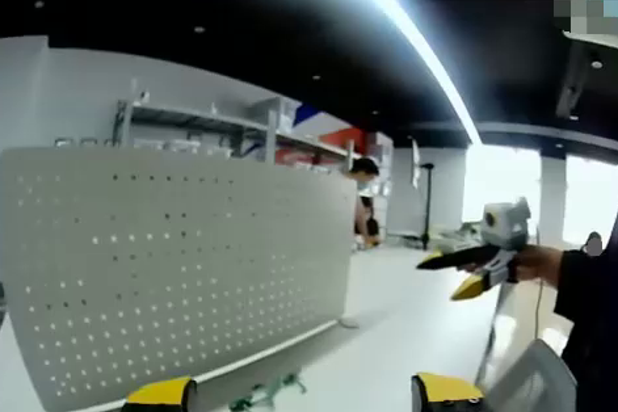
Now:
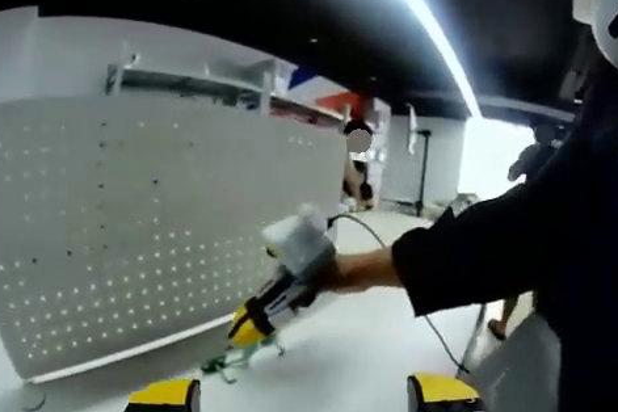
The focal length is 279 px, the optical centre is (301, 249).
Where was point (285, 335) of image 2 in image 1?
[306, 373]
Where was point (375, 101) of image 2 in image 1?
[378, 135]
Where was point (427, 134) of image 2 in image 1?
[430, 167]
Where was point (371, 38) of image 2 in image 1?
[372, 73]
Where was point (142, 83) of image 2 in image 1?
[150, 120]
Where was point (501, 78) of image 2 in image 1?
[499, 103]
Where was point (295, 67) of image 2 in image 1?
[299, 104]
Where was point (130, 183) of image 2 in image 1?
[160, 234]
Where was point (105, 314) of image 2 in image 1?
[135, 356]
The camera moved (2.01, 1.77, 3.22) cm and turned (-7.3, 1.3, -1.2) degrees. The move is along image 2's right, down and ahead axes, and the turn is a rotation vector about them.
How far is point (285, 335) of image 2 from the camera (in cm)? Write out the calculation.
Match in image 1: (306, 373)
Lens distortion: too large to triangulate
Estimated depth ≈ 47.3 cm
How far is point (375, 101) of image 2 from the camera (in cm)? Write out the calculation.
Match in image 1: (378, 135)
Lens distortion: too large to triangulate
Estimated depth ≈ 472.7 cm
